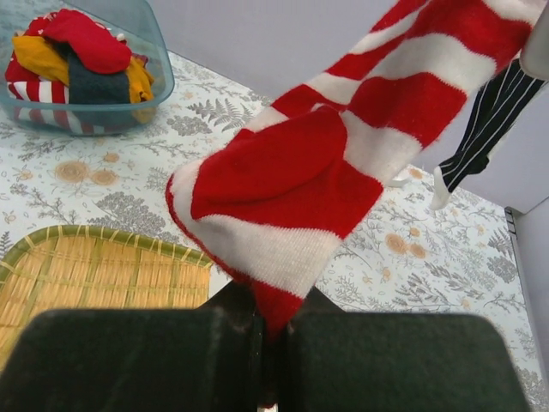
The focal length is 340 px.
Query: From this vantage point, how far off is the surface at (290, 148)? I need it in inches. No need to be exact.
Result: 3 inches
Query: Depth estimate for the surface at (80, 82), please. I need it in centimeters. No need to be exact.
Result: 44 centimeters
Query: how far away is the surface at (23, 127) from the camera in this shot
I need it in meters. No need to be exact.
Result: 0.47 meters
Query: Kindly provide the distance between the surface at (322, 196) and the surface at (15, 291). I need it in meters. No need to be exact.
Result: 0.37 meters
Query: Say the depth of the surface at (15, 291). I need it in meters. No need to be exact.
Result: 0.33 meters
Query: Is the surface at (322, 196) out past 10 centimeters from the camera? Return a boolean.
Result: false
